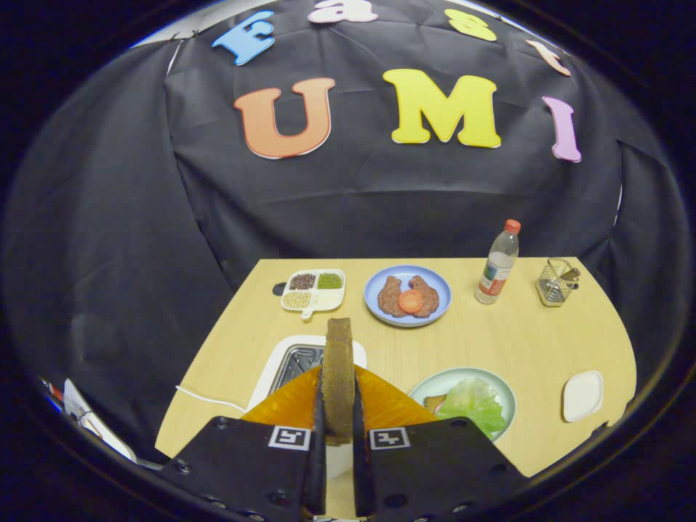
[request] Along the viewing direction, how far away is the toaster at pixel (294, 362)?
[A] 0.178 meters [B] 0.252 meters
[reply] [B]
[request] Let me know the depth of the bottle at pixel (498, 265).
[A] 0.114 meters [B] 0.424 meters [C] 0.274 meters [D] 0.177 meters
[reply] [B]
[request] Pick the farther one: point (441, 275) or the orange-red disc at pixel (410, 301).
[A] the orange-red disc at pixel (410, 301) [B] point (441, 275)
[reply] [B]
